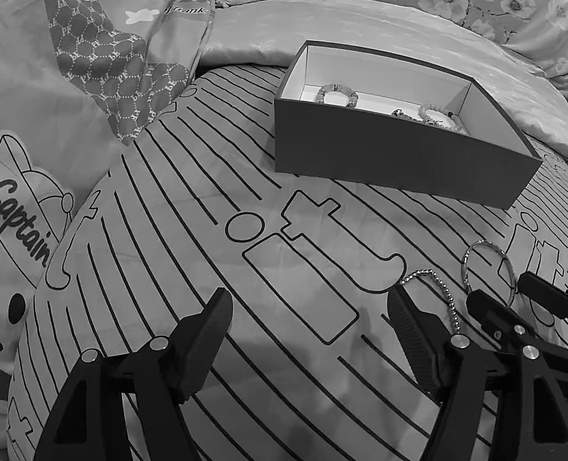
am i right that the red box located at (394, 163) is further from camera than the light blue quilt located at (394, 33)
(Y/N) N
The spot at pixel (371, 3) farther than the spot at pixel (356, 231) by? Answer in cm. 51.0 cm
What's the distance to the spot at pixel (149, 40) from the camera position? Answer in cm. 30.0 cm
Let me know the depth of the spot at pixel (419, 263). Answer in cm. 16.1 cm
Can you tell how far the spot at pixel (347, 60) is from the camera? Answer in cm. 27.1 cm
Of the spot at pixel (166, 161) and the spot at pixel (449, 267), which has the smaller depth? the spot at pixel (449, 267)
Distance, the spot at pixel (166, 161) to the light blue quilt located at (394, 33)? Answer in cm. 56.6 cm
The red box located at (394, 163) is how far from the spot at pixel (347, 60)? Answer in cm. 18.4 cm
